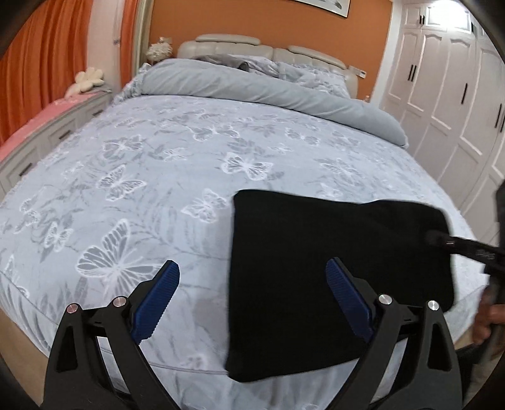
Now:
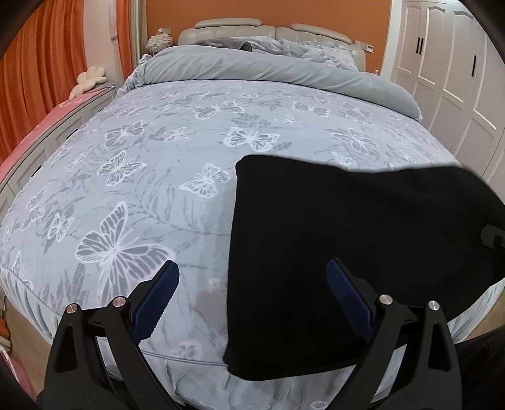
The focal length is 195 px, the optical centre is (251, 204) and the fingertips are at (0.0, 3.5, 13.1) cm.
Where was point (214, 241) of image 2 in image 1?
[215, 264]
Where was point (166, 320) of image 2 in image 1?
[174, 334]
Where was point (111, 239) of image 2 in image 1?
[114, 256]
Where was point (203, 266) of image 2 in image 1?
[205, 287]
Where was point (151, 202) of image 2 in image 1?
[153, 223]
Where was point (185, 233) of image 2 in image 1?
[188, 255]
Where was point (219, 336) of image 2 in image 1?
[222, 349]
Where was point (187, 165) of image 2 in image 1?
[187, 188]
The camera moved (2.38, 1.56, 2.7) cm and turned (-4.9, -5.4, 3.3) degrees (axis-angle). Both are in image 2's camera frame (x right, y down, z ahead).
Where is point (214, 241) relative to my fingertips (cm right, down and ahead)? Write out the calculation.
Same point in image 1: (215, 264)
Lens distortion: small
Without the rotation = (215, 264) rotated by (4.9, 5.4, -3.3) degrees = (237, 247)
Parallax in x = 237 - 214 = 23 px
Pixels from centre = 237 - 251 = -14 px
Depth = (focal length * move right - pixels from centre * move ahead) / parallax = (195 * 2.38 - (-14) * 2.7) / 23 = (464.1 - (-37.8)) / 23 = 501.9 / 23 = 21.8 cm
Right of the camera = (x - centre x) * depth / focal length = (214 - 251) * 21.8 / 195 = -4.1 cm
Down from the camera = (y - centre y) * depth / focal length = (241 - 204) * 21.8 / 195 = 4.1 cm
Offset = (right, down, depth) - fingertips = (-4.1, 4.1, 21.8) - (0.0, 3.5, 13.1) = (-4.1, 0.6, 8.7) cm
If I closed now, would that point be between the fingertips? no
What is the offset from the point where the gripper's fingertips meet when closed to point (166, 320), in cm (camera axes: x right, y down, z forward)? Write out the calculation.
Same point in image 1: (174, 334)
Lens distortion: noticeable, but triangulation still works here
Without the rotation = (174, 334) rotated by (4.9, 5.4, -3.3) degrees = (204, 311)
Parallax in x = 204 - 166 = 38 px
Pixels from centre = 204 - 251 = -47 px
Depth = (focal length * move right - pixels from centre * move ahead) / parallax = (195 * 2.38 - (-47) * 2.7) / 38 = (464.1 - (-126.9)) / 38 = 591 / 38 = 15.6 cm
Right of the camera: about -8.5 cm
Down from the camera: about 11.6 cm
Offset = (right, down, depth) - fingertips = (-8.5, 11.6, 15.6) - (0.0, 3.5, 13.1) = (-8.5, 8.1, 2.5) cm
If I closed now, would that point be between the fingertips? no
